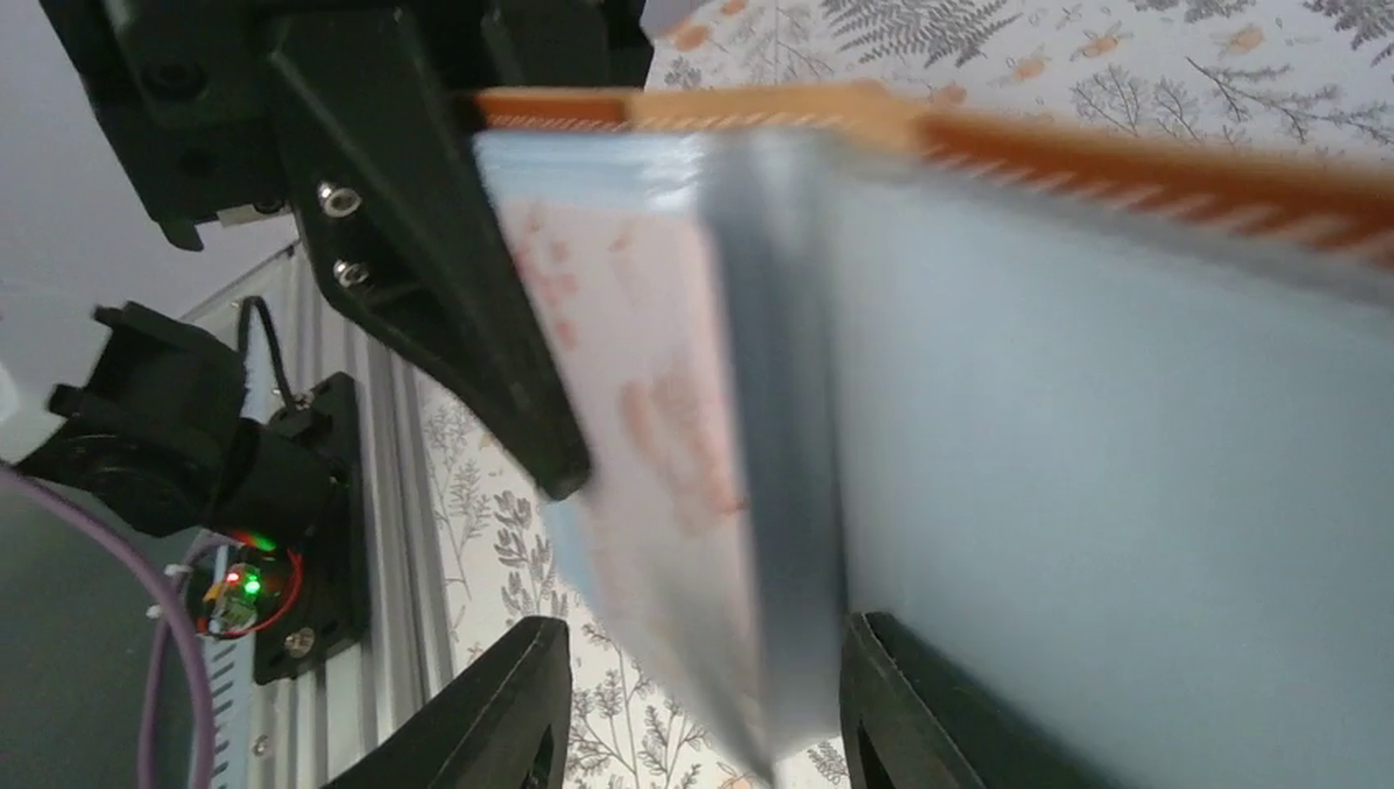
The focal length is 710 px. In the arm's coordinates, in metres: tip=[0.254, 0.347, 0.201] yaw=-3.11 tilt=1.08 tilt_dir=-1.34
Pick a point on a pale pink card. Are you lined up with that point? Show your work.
Pale pink card: at (617, 267)
Going straight down, the gripper lands at: (718, 654)
Gap right in the image ≈ 0.003 m
Gap up in the image ≈ 0.034 m
Image right, in the arm's axes = (cos(yaw), sin(yaw)) = (cos(-3.11), sin(-3.11)) = (-1.000, -0.032)
Image up, in the arm's axes = (-sin(yaw), cos(yaw)) = (0.032, -1.000)
Move = gap right × image right + gap up × image up = 0.003 × (-1.000, -0.032) + 0.034 × (0.032, -1.000) = (-0.002, -0.034) m
Target = tip + move = (0.254, 0.347) + (-0.002, -0.034) = (0.252, 0.313) m
Distance to move = √((-0.002)² + (-0.034)²) = 0.034 m
Lined up (within 0.02 m)? 0.034 ≥ 0.02, so no
